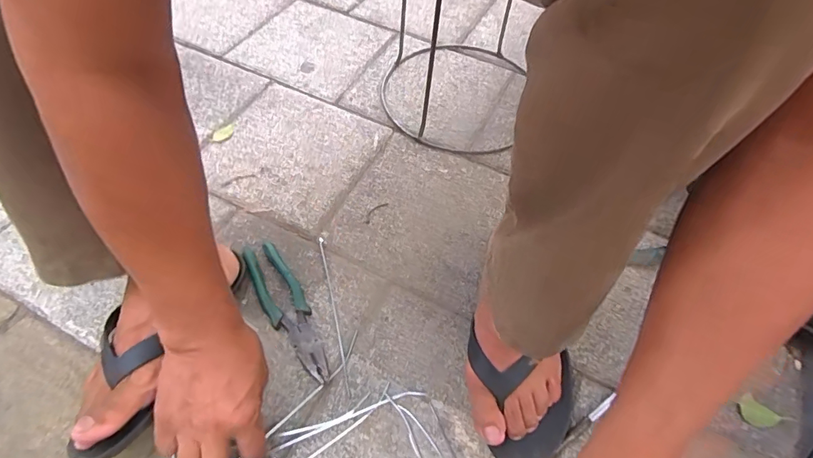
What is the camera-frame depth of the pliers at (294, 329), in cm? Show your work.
Edge pixels: (262, 245), (324, 384)
True size across the view ≈ 19.0 cm
Apparent size = √((324 − 262)² + (384 − 245)²) = 152 px
Focal length ≈ 450 px
Distance = focal length × true size / apparent size = 450 × 19.0 / 152 = 56.2 cm
